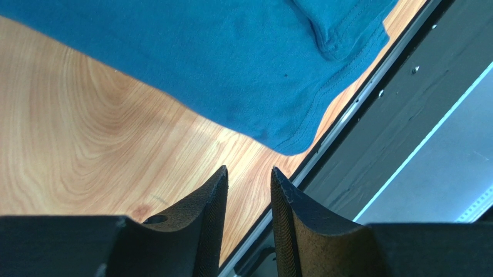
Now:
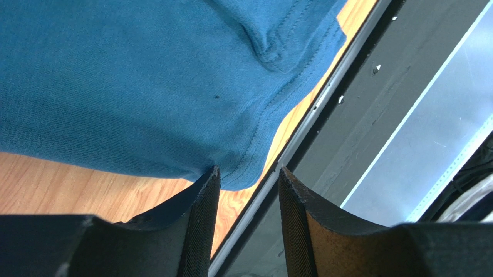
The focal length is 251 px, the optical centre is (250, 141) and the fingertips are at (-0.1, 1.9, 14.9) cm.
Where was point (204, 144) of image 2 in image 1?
[272, 110]
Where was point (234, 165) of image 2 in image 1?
[293, 131]
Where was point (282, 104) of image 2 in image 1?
[332, 87]
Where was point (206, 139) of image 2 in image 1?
[274, 107]
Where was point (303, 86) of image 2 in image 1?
[351, 74]
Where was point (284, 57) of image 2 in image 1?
[339, 48]
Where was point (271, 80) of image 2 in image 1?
[326, 67]
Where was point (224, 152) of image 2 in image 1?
[286, 119]
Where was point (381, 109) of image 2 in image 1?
[417, 107]
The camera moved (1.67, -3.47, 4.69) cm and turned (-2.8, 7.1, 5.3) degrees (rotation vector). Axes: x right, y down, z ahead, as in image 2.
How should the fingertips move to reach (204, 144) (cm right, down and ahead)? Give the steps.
Same point in image 1: (272, 110)
Lens distortion: small
Corrected for the turn = (272, 110) rotated by (2.8, -7.1, -5.3) degrees = (237, 97)
Parallax in y = 97 − 144 = -47 px
Pixels from centre = 97 − 141 = -44 px
Depth = (focal length × move down − pixels from centre × move ahead) ÷ parallax = (251 × (-3.47) − (-44) × 4.69) ÷ (-47) = (-870.97 − (-206.36)) ÷ (-47) = -664.61 ÷ (-47) = 14.1 cm
Right of the camera = (x − centre x) × depth ÷ focal length = (204 − 250) × 14.1 ÷ 251 = -2.6 cm
Down from the camera = (y − centre y) × depth ÷ focal length = (144 − 141) × 14.1 ÷ 251 = 0.2 cm
From the fingertips = (right, down, depth) − fingertips = (-2.6, 0.2, 14.1) − (-0.1, 1.9, 14.9) = (-2.5, -1.7, -0.8) cm
Would the fingertips close on that exact spot? maybe
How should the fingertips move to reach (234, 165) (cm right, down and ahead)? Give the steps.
Same point in image 1: (293, 131)
Lens distortion: small
Corrected for the turn = (293, 131) rotated by (2.8, -7.1, -5.3) degrees = (260, 116)
Parallax in y = 116 − 165 = -49 px
Pixels from centre = 116 − 141 = -25 px
Depth = (focal length × move down − pixels from centre × move ahead) ÷ parallax = (251 × (-3.47) − (-25) × 4.69) ÷ (-49) = (-870.97 − (-117.25)) ÷ (-49) = -753.72 ÷ (-49) = 15.4 cm
Right of the camera = (x − centre x) × depth ÷ focal length = (234 − 250) × 15.4 ÷ 251 = -1.0 cm
Down from the camera = (y − centre y) × depth ÷ focal length = (165 − 141) × 15.4 ÷ 251 = 1.5 cm
From the fingertips = (right, down, depth) − fingertips = (-1.0, 1.5, 15.4) − (-0.1, 1.9, 14.9) = (-0.9, -0.4, 0.5) cm
Would the fingertips close on that exact spot? maybe
